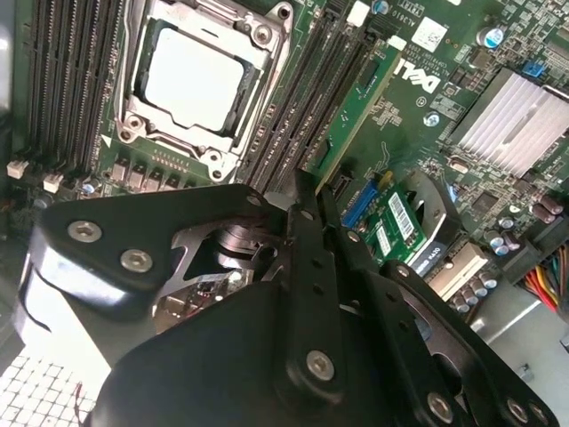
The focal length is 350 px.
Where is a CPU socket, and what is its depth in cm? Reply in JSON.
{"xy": [198, 80], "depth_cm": 17.6}
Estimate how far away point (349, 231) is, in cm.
13.5
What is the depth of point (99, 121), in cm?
19.8
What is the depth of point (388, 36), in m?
0.167
